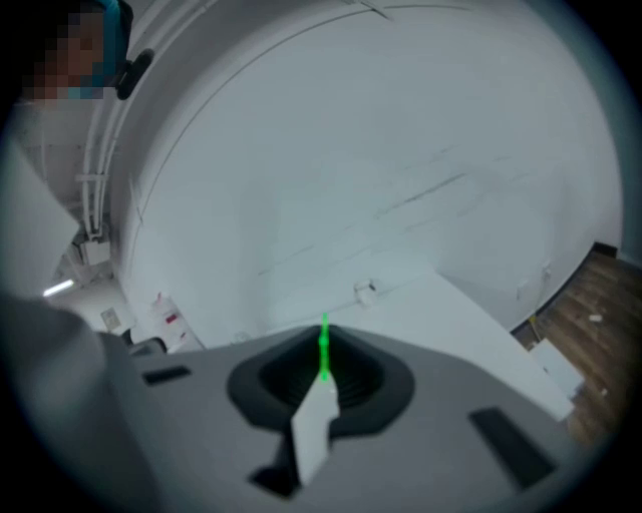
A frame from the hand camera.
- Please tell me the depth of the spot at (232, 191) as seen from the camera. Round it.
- The camera depth at the spot at (232, 191) is 62 centimeters.
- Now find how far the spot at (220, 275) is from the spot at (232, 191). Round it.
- The real-world distance between the spot at (232, 191) and the spot at (220, 275) is approximately 47 centimeters.
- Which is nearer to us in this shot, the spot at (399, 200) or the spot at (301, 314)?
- Of the spot at (399, 200) and the spot at (301, 314), the one in front from the camera's view is the spot at (399, 200).
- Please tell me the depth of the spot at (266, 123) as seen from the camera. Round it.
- In camera coordinates, the spot at (266, 123) has a depth of 51 centimeters.
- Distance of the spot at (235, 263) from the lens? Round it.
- The spot at (235, 263) lies at roughly 72 centimeters from the camera.
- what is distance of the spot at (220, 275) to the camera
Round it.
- The spot at (220, 275) appears at a camera distance of 77 centimeters.
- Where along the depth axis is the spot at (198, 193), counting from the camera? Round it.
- From where the picture was taken, the spot at (198, 193) is about 67 centimeters away.
